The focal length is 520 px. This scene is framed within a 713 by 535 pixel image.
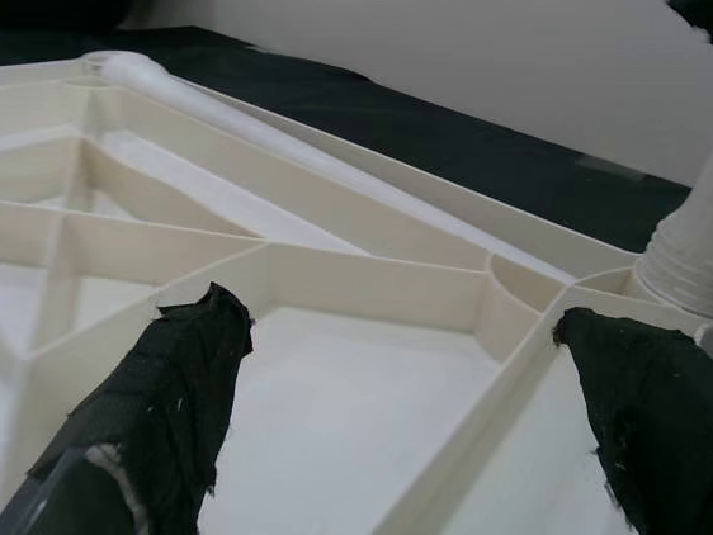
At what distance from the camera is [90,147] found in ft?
1.022

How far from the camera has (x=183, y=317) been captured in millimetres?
83

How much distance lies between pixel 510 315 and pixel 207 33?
0.739 m

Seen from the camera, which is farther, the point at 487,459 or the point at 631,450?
the point at 487,459

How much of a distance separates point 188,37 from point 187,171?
1.779ft

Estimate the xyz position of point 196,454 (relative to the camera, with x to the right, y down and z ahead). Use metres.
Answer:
(-0.023, 0.027, 0.076)

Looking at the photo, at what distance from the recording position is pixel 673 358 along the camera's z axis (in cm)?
7.2

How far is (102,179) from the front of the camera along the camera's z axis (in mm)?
303

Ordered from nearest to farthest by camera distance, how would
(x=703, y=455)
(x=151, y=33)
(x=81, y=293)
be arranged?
(x=703, y=455) < (x=81, y=293) < (x=151, y=33)

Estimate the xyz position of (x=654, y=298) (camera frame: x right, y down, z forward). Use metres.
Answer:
(0.126, 0.013, 0.215)

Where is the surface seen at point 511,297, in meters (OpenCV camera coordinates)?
(0.062, 0.012, 0.204)

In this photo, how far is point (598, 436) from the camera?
0.285ft

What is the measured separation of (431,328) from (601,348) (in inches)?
5.26

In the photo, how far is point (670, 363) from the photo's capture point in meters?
0.071

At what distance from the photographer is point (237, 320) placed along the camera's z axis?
0.101 meters

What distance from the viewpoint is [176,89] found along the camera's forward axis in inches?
13.03

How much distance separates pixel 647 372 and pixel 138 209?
0.277 meters

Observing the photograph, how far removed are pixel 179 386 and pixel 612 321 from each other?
0.071m

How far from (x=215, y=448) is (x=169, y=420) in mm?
18

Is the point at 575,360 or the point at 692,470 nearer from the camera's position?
the point at 692,470

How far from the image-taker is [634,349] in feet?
0.257

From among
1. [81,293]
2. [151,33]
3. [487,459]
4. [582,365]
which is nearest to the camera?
[582,365]

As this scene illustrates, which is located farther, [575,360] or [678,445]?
[575,360]
